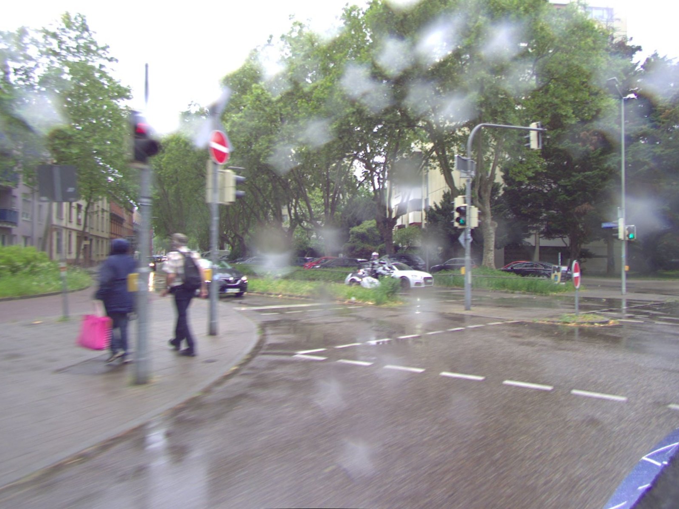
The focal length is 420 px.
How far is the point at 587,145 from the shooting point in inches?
1196

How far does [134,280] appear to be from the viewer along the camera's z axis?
476 centimetres

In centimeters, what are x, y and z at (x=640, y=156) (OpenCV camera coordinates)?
(2013, -631, 2925)

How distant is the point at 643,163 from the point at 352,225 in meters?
41.3

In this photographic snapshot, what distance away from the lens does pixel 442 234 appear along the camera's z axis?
1531 inches

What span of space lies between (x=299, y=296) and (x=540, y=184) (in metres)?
29.2

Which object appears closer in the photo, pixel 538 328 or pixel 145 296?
pixel 145 296

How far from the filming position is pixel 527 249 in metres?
46.3

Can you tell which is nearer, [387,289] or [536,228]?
[387,289]

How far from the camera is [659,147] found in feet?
96.0

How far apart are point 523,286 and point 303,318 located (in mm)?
13768

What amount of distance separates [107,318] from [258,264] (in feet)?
114

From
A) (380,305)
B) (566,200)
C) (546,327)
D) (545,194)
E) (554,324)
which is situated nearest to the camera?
(546,327)

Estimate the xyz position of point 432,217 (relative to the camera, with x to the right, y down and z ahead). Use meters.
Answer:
(8.59, -3.28, 39.73)

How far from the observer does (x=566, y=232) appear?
128ft

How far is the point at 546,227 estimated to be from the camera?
1532 inches

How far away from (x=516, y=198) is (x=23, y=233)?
135 feet

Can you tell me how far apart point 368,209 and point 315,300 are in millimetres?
52932

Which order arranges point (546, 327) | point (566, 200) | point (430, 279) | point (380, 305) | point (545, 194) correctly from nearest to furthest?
point (546, 327)
point (380, 305)
point (430, 279)
point (566, 200)
point (545, 194)

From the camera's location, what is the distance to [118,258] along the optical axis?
557 centimetres

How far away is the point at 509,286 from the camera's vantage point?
20392 mm

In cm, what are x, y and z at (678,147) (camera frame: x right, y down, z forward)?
(2221, -676, 2881)

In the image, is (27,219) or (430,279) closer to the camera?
(430,279)
